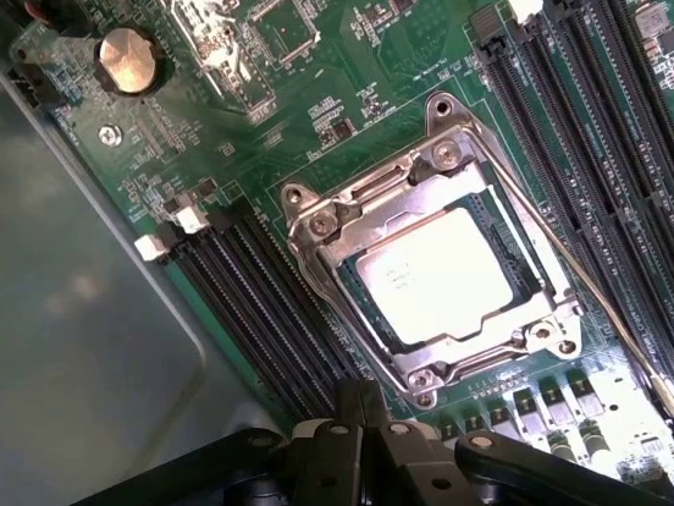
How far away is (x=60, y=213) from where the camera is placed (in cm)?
15.7

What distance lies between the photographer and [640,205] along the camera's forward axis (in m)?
0.148

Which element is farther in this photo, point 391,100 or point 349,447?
point 391,100

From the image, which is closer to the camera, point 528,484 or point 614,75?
point 528,484

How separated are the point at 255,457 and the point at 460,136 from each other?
0.106 metres

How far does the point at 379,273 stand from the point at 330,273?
17 millimetres

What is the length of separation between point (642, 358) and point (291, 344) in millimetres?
124

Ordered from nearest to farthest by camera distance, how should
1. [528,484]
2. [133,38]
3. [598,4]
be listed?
[528,484] < [598,4] < [133,38]

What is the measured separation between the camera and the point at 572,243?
0.155 m

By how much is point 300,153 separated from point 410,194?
39 millimetres

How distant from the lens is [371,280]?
165 mm

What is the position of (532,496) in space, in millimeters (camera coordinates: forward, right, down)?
(90, 37, 46)

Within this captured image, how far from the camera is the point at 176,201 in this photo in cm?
17.4

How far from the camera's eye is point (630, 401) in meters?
0.176

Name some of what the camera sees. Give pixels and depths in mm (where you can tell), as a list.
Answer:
- coin battery (128,61): 153 mm
- silvery cpu cover (413,198): 153 mm
- thin wire locking lever (586,284)

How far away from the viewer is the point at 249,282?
0.178 metres

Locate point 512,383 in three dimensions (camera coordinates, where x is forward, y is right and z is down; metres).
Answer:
(0.180, 0.065, 0.048)

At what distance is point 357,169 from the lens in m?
0.160
